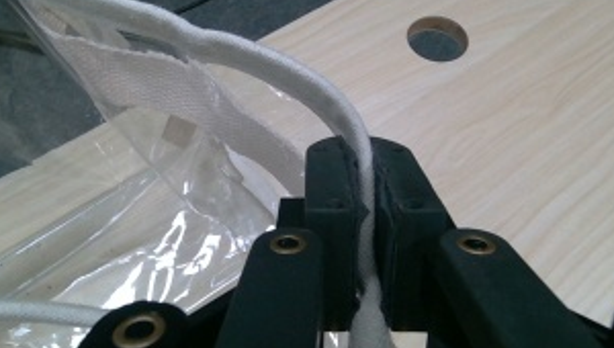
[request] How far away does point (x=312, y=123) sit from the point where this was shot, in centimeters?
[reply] About 32.5 cm
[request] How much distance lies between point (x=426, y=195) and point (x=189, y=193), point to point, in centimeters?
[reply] About 24.1 cm
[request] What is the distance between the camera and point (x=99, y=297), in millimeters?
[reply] About 279 mm
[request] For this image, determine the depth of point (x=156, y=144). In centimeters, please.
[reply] About 31.5 cm
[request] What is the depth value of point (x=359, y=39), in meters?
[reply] About 0.360 m
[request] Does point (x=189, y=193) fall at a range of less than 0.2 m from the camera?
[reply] No
